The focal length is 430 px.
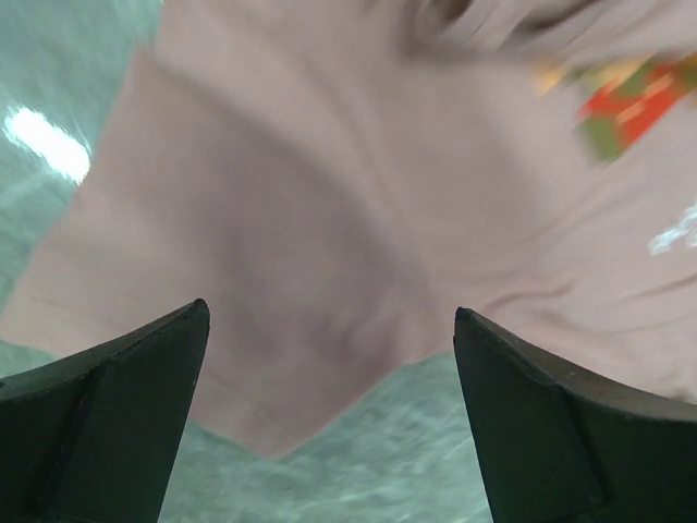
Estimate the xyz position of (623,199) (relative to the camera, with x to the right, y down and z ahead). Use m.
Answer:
(0.168, -0.039, 0.256)

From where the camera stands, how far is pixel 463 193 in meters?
0.225

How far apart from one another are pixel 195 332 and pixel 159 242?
7.3 centimetres

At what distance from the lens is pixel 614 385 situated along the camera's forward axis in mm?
83

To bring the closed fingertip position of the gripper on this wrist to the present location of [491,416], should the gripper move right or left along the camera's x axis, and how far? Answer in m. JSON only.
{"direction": "right", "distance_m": 0.043}

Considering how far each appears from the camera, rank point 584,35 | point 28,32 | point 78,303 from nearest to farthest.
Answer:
1. point 28,32
2. point 78,303
3. point 584,35

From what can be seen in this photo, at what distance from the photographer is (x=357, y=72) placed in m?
0.190

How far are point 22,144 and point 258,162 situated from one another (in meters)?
0.092

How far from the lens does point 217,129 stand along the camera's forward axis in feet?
0.600

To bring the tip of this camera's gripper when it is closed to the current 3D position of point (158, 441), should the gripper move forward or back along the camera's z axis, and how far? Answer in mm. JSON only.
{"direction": "back", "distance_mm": 37}

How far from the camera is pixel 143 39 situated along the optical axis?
165 millimetres

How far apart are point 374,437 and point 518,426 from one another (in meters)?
0.190

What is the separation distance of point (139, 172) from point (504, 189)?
0.181 metres

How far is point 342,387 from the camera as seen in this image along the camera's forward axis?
247 millimetres

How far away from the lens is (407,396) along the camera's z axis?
0.262 meters

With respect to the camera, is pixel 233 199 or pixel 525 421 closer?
pixel 525 421

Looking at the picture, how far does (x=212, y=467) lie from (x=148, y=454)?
15.4 centimetres

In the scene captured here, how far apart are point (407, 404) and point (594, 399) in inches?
8.00

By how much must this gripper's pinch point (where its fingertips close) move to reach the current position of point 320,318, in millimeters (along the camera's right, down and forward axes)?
(-8, 11, 78)

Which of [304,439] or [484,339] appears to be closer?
[484,339]

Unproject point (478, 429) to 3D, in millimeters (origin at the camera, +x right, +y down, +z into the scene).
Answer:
(37, 47, 120)

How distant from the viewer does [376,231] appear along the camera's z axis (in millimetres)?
219

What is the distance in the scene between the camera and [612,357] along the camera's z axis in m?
0.301

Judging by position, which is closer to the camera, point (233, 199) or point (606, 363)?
point (233, 199)

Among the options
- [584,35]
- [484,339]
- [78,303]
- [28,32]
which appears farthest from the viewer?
[584,35]

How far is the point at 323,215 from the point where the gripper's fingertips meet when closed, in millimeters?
73

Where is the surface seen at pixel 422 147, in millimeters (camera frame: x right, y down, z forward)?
(37, -58, 210)
